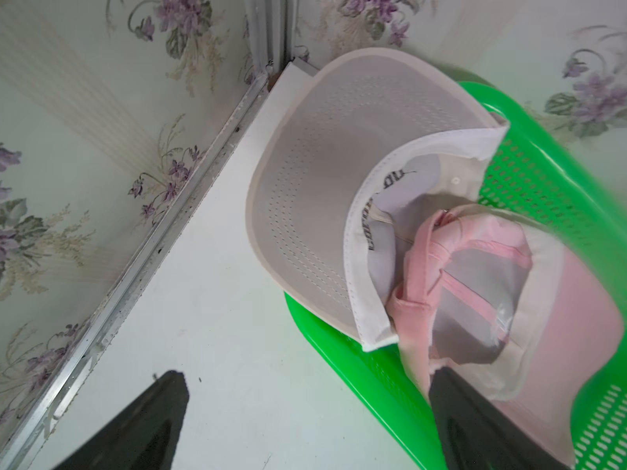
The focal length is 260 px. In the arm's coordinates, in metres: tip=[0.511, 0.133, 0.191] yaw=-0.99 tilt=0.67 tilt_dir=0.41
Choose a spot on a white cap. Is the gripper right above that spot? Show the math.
White cap: pixel (305, 183)
Spot straight below the gripper: (287, 319)
Gap right in the image ≈ 0.007 m
Gap up in the image ≈ 0.102 m
Image right, in the arm's axes = (cos(yaw), sin(yaw)) = (cos(-0.99), sin(-0.99)) = (0.549, -0.836)
Image up, in the arm's axes = (-sin(yaw), cos(yaw)) = (0.836, 0.549)
Move = gap right × image right + gap up × image up = 0.007 × (0.549, -0.836) + 0.102 × (0.836, 0.549) = (0.089, 0.050) m
Target = tip + move = (0.511, 0.133) + (0.089, 0.050) = (0.600, 0.183) m
Distance to move = √(0.089² + 0.050²) = 0.102 m
Lined up (within 0.02 m)? 0.102 ≥ 0.02, so no
